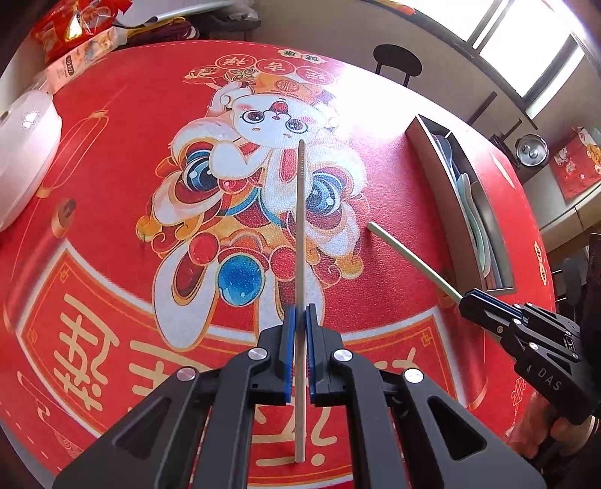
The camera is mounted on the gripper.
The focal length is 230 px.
the point at (147, 83) camera depth ... 24 cm
farther from viewpoint the point at (172, 213) vs the point at (418, 85) ... the point at (418, 85)
the point at (332, 239) distance from viewpoint ... 20 cm
larger camera distance the point at (482, 151) or the point at (191, 146) ... the point at (482, 151)
Euclidean distance the point at (191, 146) to the point at (137, 337) ... 19 cm
